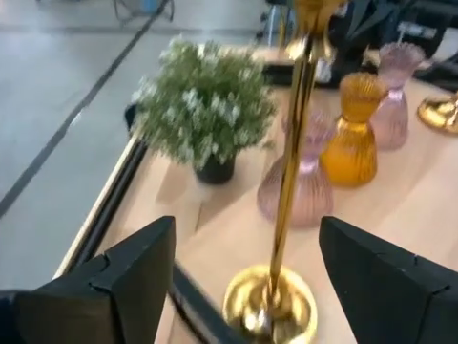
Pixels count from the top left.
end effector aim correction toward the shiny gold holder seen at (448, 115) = 0.24m right and 0.00m up
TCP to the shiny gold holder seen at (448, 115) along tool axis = 0.25m
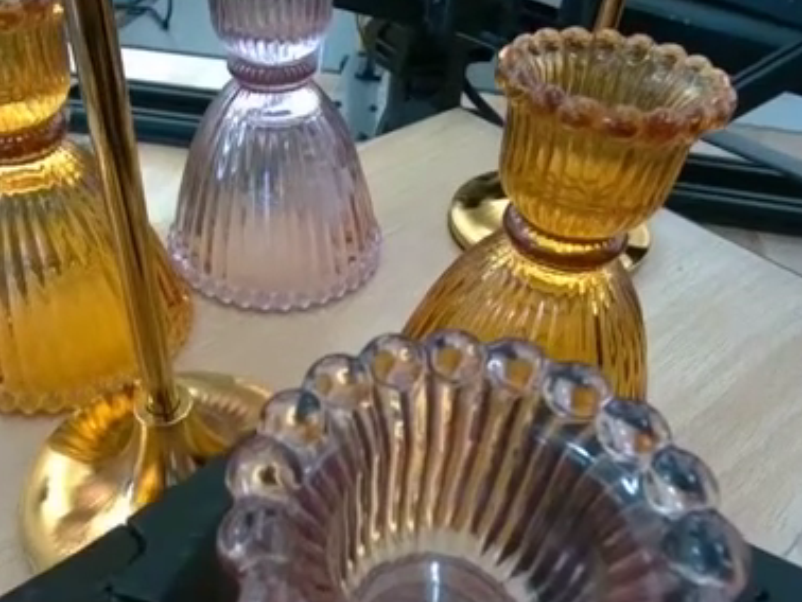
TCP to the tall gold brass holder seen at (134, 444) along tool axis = 0.03m
